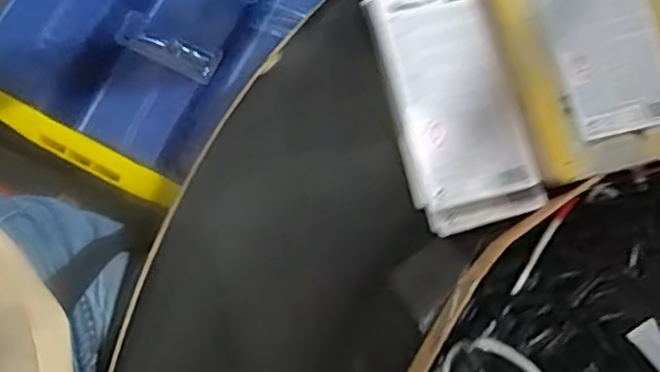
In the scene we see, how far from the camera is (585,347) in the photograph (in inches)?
17.09

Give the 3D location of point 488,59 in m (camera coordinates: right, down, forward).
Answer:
(0.116, -0.094, 0.446)

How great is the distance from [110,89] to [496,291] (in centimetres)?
45.7

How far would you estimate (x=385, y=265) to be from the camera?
1.478ft

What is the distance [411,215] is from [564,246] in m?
0.11

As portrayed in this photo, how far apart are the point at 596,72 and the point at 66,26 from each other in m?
0.52

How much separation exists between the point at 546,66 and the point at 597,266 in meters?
0.15

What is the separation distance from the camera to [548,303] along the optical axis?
17.26 inches

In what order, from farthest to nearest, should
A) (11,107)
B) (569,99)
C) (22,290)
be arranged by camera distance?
(11,107)
(569,99)
(22,290)

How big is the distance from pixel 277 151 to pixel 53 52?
0.33 metres

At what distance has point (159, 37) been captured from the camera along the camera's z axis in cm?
66.6

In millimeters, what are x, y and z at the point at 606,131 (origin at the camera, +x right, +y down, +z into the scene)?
(191, -38, 426)

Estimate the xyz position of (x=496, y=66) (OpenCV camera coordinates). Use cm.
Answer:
(12.2, -8.8, 44.5)

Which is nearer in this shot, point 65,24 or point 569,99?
point 569,99

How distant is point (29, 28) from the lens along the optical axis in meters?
0.61

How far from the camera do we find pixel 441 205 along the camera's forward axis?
43.2 centimetres

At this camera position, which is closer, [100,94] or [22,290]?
[22,290]

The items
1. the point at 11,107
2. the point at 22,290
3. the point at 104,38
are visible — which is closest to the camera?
the point at 22,290

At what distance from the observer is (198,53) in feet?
2.19

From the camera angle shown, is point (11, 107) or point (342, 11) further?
point (11, 107)

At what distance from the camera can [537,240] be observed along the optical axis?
1.447 ft

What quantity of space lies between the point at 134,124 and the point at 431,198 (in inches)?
14.46

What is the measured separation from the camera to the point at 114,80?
0.66m
